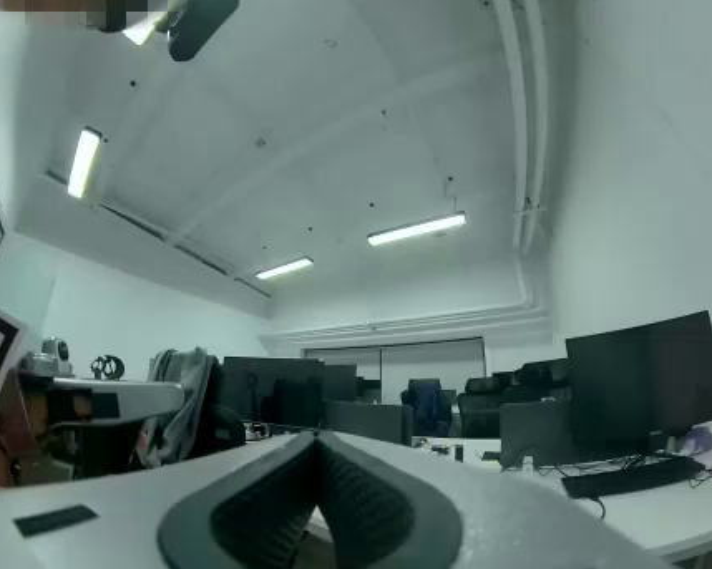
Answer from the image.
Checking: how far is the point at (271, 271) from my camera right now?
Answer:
3.86 metres.
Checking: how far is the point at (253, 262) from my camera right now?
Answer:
4.76 metres.
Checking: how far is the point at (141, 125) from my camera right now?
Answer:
1.88 metres.
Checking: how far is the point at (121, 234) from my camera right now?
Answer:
3.00 metres.
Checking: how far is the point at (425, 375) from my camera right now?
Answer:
3.83 metres.
